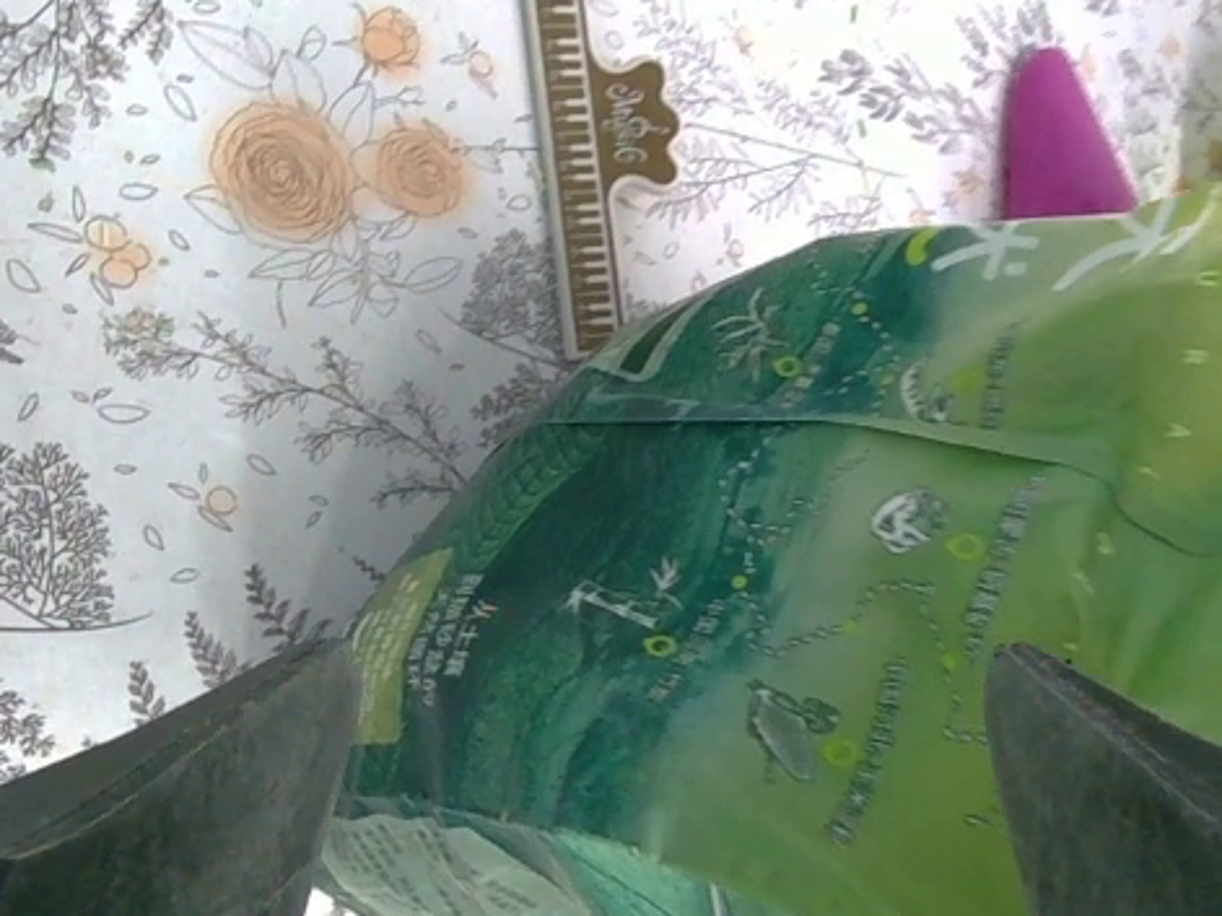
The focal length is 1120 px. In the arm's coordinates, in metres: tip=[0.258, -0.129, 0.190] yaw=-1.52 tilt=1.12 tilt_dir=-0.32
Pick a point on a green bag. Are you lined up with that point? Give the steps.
Green bag: at (1161, 442)
Going straight down, the gripper lands at: (258, 659)
Gap right in the picture ≈ 0.084 m
Gap up in the picture ≈ 0.036 m
Picture right, in the arm's axes = (cos(yaw), sin(yaw)) = (cos(-1.52), sin(-1.52)) = (0.051, -0.999)
Picture up, in the arm's axes = (-sin(yaw), cos(yaw)) = (0.999, 0.051)
Move = gap right × picture right + gap up × picture up = 0.084 × (0.051, -0.999) + 0.036 × (0.999, 0.051) = (0.040, -0.082) m
New position = tip + move = (0.258, -0.129) + (0.040, -0.082) = (0.298, -0.211) m
Distance to move = √(0.040² + (-0.082)²) = 0.091 m
Lined up (within 0.02 m)? 0.091 ≥ 0.02, so no
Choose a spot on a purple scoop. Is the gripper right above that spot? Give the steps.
Purple scoop: at (1059, 164)
Going straight down, the gripper lands at: (258, 659)
Gap right in the picture ≈ 0.324 m
Gap up in the picture ≈ 0.218 m
Picture right, in the arm's axes = (cos(yaw), sin(yaw)) = (cos(-1.52), sin(-1.52)) = (0.051, -0.999)
Picture up, in the arm's axes = (-sin(yaw), cos(yaw)) = (0.999, 0.051)
Move = gap right × picture right + gap up × picture up = 0.324 × (0.051, -0.999) + 0.218 × (0.999, 0.051) = (0.234, -0.313) m
New position = tip + move = (0.258, -0.129) + (0.234, -0.313) = (0.492, -0.442) m
Distance to move = √(0.234² + (-0.313)²) = 0.391 m
Lined up (within 0.02 m)? 0.391 ≥ 0.02, so no
